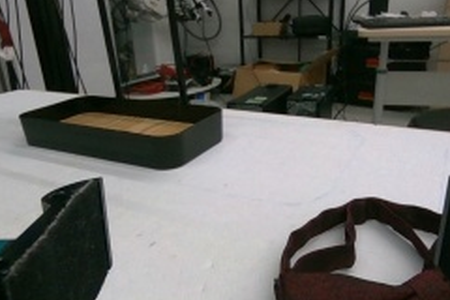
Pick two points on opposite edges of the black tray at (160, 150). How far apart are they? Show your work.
Real span ~ 20.2 cm
Edge pixels: (22, 127), (219, 136)
Apparent span = sqrt((219 - 22)**2 + (136 - 127)**2) = 197 px
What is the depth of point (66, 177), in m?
0.343
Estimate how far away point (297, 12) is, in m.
3.164
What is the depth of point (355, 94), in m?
2.824
